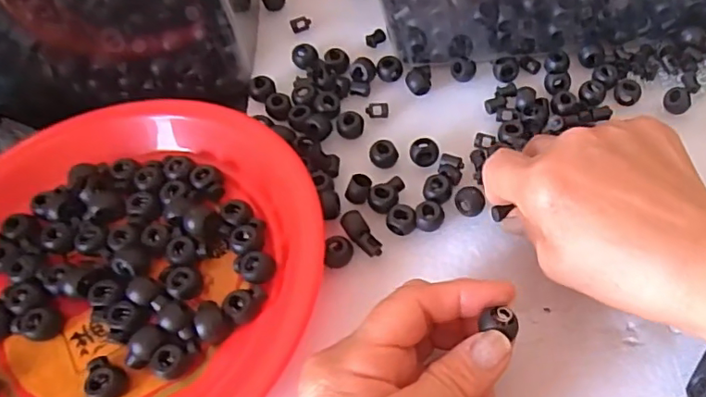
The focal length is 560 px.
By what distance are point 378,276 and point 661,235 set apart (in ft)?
0.519

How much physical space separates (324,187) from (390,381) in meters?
0.143

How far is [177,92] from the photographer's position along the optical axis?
0.414 metres

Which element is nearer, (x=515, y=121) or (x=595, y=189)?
(x=595, y=189)

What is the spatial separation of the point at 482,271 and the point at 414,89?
5.30 inches

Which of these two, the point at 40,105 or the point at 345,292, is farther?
the point at 40,105

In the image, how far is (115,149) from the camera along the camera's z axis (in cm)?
38.6

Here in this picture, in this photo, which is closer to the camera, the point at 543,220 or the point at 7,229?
the point at 543,220

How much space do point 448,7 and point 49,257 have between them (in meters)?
0.272

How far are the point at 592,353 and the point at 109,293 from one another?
0.255 m

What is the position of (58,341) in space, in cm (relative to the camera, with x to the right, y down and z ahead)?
(-14.7, 7.4, 32.8)

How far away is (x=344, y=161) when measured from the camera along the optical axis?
0.356 meters

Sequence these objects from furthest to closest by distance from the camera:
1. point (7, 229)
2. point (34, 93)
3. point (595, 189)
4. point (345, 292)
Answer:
point (34, 93) → point (7, 229) → point (345, 292) → point (595, 189)

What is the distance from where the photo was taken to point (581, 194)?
0.702ft

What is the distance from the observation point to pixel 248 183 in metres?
0.358

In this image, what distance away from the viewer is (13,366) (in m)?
0.329

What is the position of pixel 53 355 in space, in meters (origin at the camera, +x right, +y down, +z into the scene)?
(-0.148, 0.081, 0.326)

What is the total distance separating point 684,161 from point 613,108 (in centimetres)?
12.9

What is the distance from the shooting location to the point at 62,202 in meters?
0.367

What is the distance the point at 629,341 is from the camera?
0.879 ft

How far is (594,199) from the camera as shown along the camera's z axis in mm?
212

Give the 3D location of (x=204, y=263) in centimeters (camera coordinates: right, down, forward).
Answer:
(-7.8, 3.6, 33.2)

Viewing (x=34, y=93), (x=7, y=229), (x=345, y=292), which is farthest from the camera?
(x=34, y=93)
